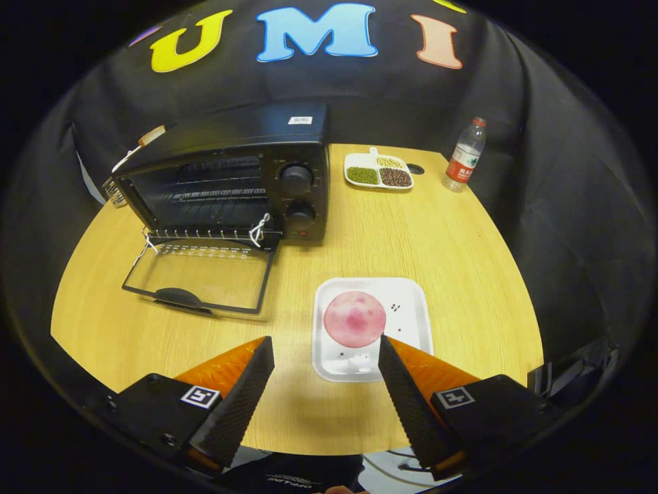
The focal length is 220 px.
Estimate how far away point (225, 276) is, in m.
0.320
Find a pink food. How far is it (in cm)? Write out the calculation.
Location: (354, 319)
Edges: (323, 319), (385, 319)
Apparent span = 385 − 323 = 62 px
Actual span ≈ 8.3 cm
Distance from the camera = focal length × actual span ÷ apparent span = 220 × 8.3 ÷ 62 = 29.5 cm
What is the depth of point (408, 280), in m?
0.315
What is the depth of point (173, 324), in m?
0.256
